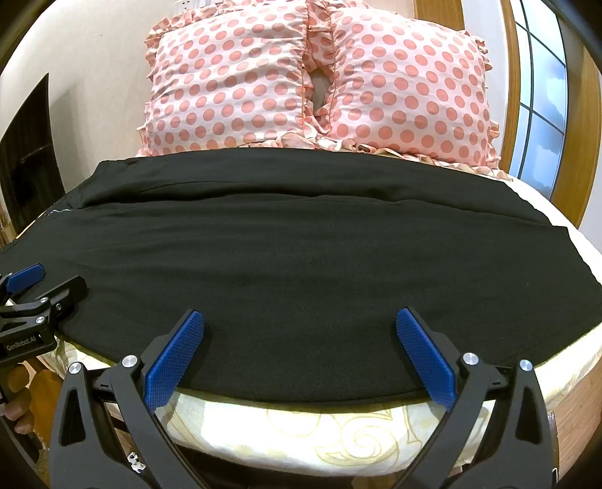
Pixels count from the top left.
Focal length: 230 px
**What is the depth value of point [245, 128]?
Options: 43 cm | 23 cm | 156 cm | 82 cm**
43 cm

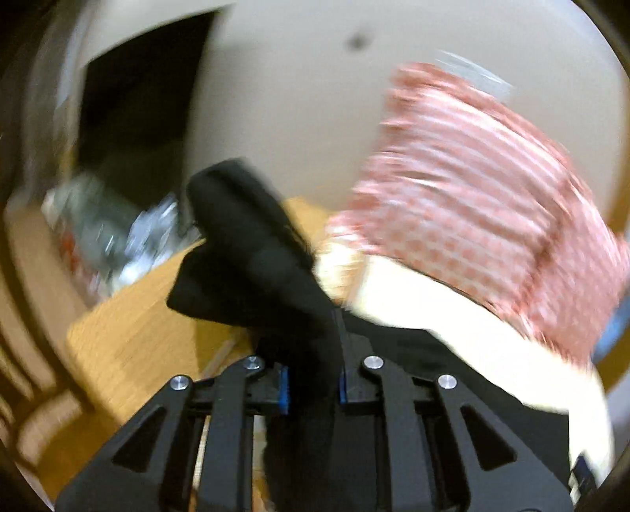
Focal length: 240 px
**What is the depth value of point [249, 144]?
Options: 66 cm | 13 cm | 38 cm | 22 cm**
66 cm

